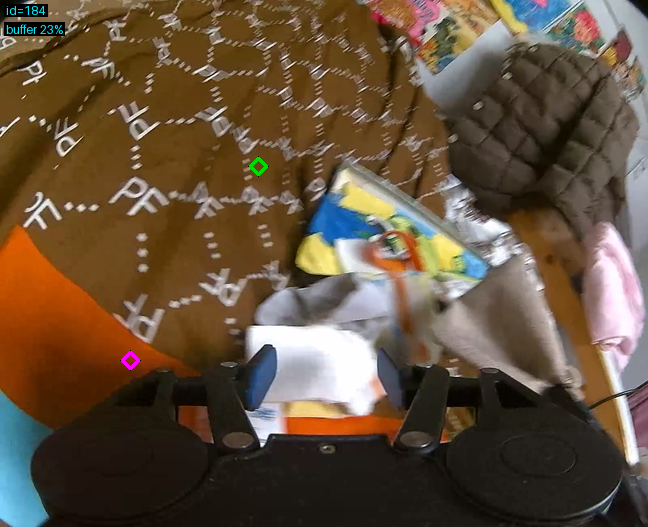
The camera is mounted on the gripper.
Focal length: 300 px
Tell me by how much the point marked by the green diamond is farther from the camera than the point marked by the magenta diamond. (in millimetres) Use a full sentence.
Relative to the camera, the point marked by the green diamond is deeper than the point marked by the magenta diamond by 167 millimeters.
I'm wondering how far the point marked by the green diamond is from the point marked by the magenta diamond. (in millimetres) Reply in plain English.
Straight-line distance, the point marked by the magenta diamond to the point marked by the green diamond: 241 millimeters.
